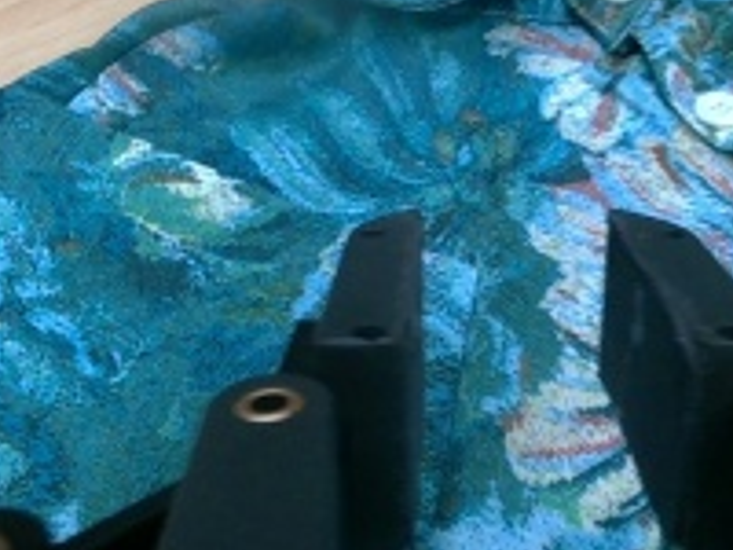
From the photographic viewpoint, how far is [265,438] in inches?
2.69

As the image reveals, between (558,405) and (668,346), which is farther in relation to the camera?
(558,405)

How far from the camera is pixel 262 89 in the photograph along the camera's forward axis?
0.655ft

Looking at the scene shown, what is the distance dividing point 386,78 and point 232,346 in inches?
3.24

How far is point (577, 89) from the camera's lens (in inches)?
7.94

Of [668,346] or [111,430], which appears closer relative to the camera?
[668,346]

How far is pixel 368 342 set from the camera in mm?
78

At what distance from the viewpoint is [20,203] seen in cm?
16.9

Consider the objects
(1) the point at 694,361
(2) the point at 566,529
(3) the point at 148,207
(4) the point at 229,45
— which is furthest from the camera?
(4) the point at 229,45

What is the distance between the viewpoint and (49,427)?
0.500ft

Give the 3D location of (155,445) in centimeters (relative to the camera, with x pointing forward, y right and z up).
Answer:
(15.4, -3.9, -3.2)

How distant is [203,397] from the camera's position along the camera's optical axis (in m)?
0.160

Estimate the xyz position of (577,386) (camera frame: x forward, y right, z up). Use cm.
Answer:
(16.0, 4.3, -2.3)

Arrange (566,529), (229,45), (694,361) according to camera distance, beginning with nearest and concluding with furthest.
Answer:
(694,361) → (566,529) → (229,45)

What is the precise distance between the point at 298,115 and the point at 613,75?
83 mm

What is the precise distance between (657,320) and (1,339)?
125 mm

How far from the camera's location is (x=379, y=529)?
0.082 m

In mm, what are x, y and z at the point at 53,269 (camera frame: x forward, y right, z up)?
(166, -62, 1)

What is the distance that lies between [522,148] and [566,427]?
2.81 inches

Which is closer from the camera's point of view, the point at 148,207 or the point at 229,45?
the point at 148,207

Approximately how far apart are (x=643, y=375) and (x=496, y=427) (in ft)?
0.236

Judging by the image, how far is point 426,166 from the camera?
196 millimetres

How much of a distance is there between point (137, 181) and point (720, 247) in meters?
0.130
